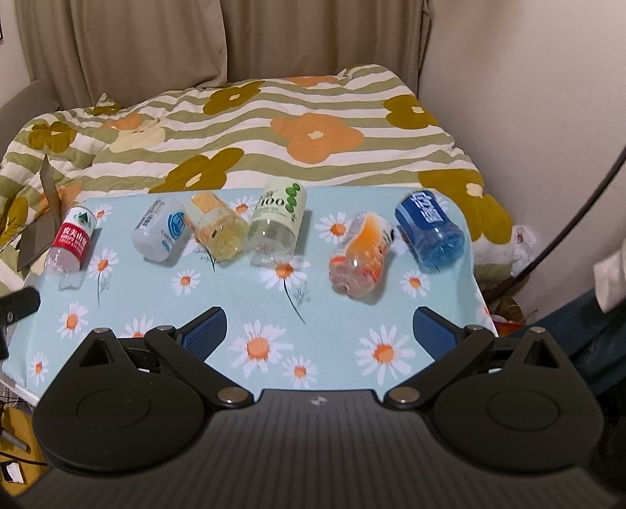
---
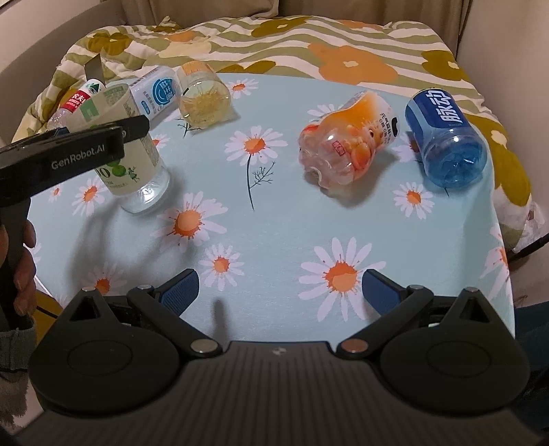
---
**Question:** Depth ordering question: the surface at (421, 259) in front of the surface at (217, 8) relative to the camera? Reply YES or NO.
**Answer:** YES

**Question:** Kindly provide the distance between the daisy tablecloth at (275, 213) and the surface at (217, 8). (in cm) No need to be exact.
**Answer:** 148

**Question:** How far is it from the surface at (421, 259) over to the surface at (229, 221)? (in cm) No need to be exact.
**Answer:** 16

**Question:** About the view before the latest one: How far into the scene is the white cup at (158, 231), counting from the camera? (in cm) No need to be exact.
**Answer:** 33

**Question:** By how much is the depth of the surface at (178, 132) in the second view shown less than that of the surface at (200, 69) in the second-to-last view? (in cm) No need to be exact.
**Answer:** 85

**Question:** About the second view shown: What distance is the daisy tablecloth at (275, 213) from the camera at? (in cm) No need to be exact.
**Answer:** 21

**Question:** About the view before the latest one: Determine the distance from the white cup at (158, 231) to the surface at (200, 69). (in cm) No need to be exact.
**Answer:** 120

